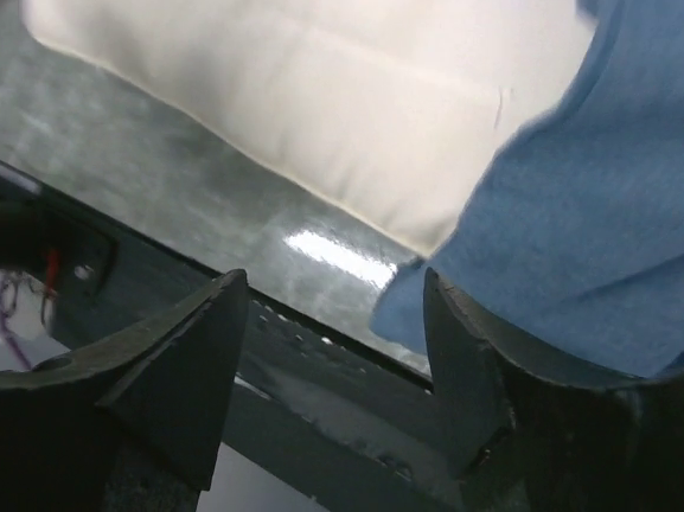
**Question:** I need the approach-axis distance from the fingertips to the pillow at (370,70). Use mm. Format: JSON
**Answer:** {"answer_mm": 130}

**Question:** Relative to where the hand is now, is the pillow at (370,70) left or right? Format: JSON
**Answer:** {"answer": "right"}

